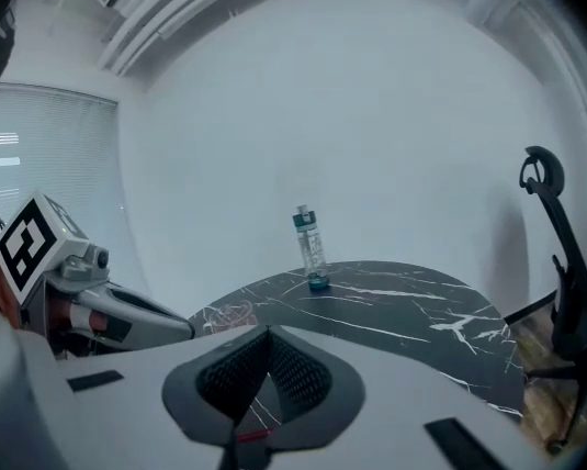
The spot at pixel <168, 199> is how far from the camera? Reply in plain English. About 89.9cm from the camera.
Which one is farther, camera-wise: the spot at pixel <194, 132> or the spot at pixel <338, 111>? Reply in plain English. The spot at pixel <194, 132> is the more distant one.
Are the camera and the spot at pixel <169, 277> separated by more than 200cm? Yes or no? No.
